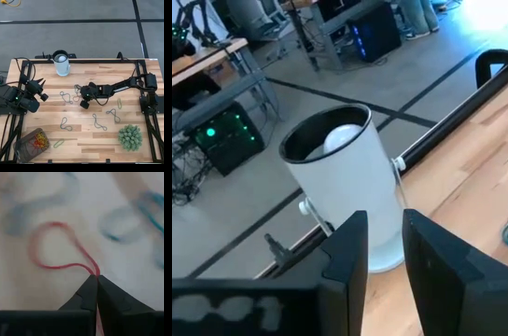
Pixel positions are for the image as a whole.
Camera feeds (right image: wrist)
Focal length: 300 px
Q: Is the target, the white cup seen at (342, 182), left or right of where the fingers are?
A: Relative to the gripper, the white cup seen at (342, 182) is on the left.
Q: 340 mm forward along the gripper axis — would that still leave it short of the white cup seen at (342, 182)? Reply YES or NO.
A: NO
